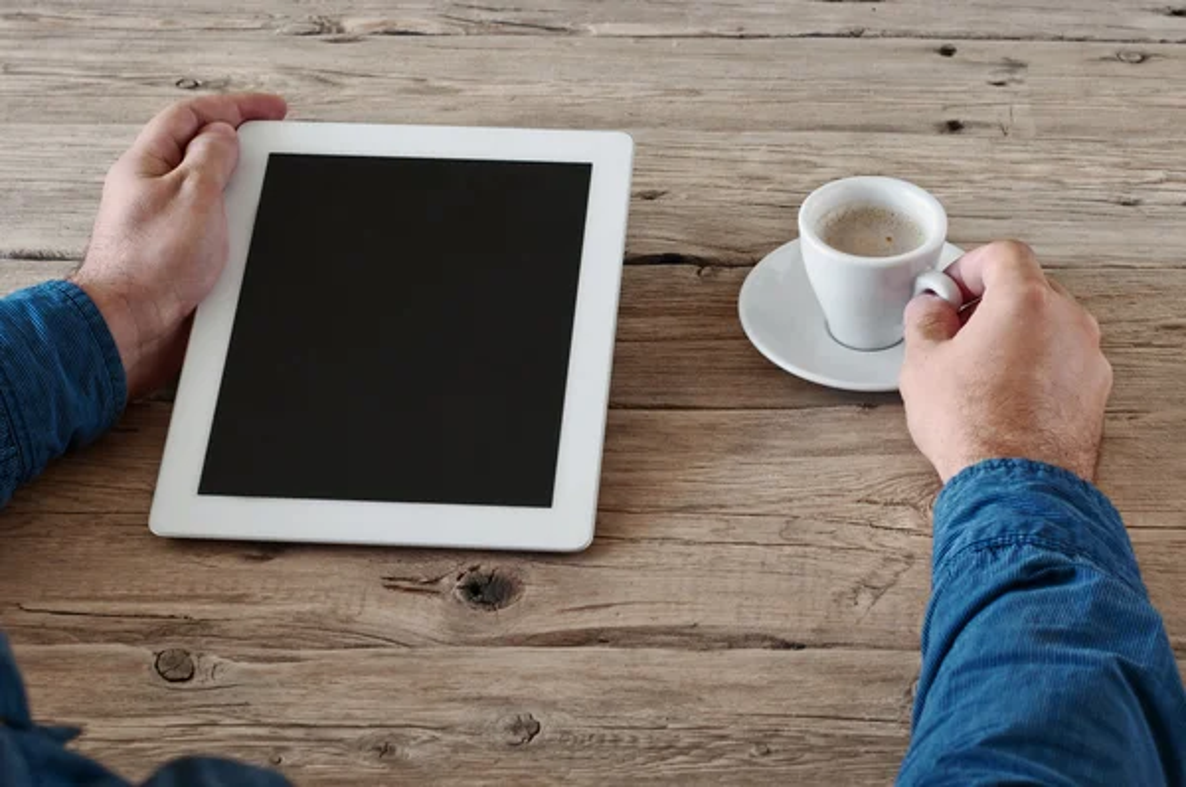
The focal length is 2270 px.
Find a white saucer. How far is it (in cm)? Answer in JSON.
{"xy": [807, 331], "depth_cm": 103.7}
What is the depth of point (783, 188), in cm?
110.9
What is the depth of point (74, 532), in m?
0.988
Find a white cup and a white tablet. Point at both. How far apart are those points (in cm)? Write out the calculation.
White cup: pixel (872, 279), depth ≈ 98.5 cm
White tablet: pixel (404, 341), depth ≈ 101.5 cm
Gap in the image plane ≈ 20.8 cm
Depth gap = 101.5 − 98.5 = 3.0 cm
Distance = √(gap in the image plane² + depth gap²) = √(20.8² + 3.0²) = 21.0 cm
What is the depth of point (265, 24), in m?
1.230
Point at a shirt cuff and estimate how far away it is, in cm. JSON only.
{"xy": [1030, 517], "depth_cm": 91.5}
